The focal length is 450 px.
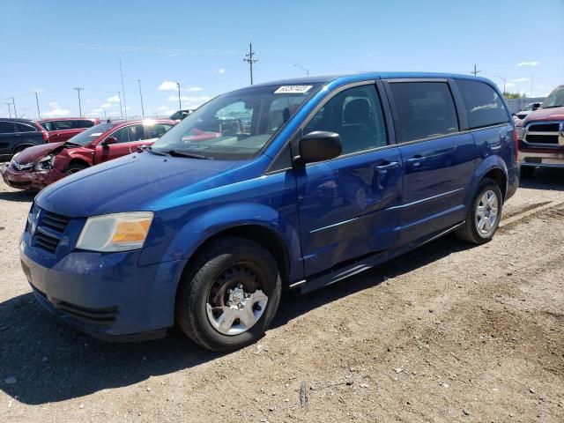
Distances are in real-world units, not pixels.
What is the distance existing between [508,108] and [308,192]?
3520 millimetres

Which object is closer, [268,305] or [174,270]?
[174,270]

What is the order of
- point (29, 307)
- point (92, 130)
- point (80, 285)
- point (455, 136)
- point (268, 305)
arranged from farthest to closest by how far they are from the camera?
point (92, 130) > point (455, 136) > point (29, 307) > point (268, 305) > point (80, 285)

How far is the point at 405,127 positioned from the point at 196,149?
6.21ft

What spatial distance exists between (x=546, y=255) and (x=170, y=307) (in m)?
4.08

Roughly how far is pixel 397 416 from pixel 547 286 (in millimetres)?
2405

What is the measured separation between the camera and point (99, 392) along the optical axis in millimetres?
2746

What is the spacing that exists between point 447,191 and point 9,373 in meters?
3.97

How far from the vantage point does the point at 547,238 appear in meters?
5.42

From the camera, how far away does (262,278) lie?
320 cm

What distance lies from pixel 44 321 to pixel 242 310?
171 centimetres

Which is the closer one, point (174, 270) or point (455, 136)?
point (174, 270)

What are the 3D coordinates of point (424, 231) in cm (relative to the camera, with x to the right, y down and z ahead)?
(137, 19, 436)

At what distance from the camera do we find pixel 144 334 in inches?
109

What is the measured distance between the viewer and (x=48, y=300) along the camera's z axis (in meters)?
2.94

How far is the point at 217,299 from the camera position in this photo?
9.87 ft

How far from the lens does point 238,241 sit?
3.03 m

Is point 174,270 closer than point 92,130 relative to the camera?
Yes

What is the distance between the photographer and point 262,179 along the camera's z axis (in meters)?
3.12

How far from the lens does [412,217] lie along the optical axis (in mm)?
4168

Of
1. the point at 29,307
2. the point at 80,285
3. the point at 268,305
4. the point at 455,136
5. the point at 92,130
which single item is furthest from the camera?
the point at 92,130

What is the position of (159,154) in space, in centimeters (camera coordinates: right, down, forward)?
(-103, -48, 379)

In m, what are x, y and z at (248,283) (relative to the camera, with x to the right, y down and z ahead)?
(-0.23, 0.50, 3.15)
